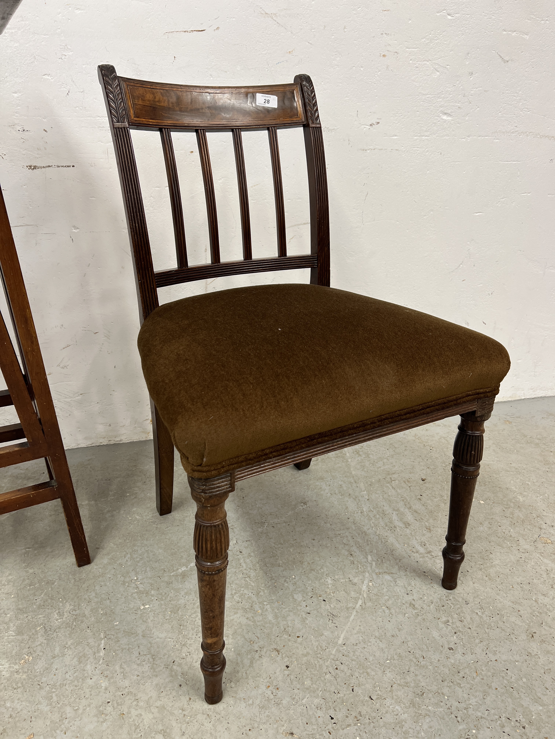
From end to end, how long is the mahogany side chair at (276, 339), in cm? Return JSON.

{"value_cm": 84.3}

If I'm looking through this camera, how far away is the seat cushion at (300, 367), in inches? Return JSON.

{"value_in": 34.7}

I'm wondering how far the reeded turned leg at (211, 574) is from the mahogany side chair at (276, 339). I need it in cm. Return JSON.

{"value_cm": 33.9}

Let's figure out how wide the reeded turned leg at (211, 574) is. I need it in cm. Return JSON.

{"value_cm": 3.6}

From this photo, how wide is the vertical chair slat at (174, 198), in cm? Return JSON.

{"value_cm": 1.9}

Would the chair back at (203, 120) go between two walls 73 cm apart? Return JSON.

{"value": true}

